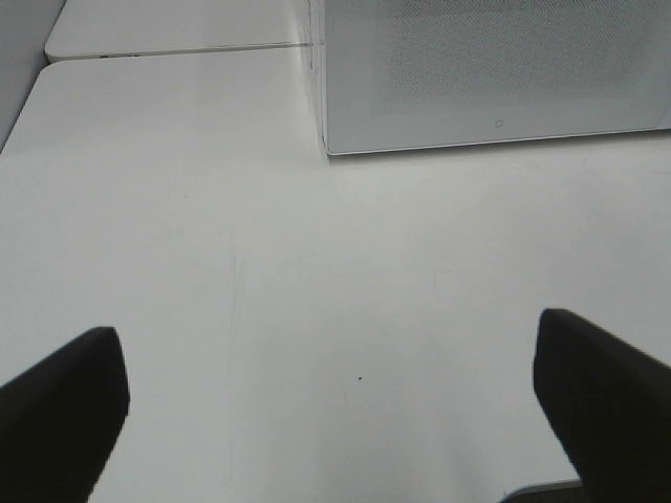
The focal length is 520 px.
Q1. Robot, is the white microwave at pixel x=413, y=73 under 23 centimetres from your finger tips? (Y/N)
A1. N

